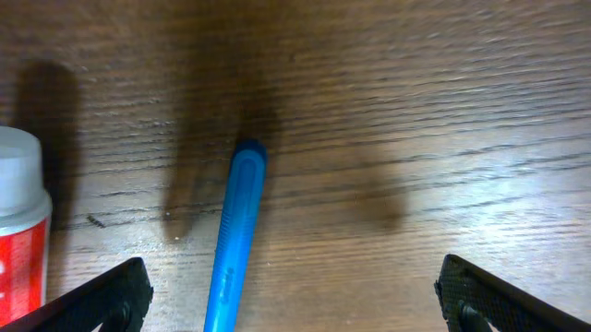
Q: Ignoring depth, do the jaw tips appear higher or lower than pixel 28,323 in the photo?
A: In the photo, the jaw tips appear higher than pixel 28,323.
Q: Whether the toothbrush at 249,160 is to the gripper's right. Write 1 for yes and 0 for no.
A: 0
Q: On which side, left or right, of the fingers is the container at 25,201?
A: It's left for the container at 25,201.
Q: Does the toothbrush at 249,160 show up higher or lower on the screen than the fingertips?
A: In the 2D image, the toothbrush at 249,160 appears higher than the fingertips.
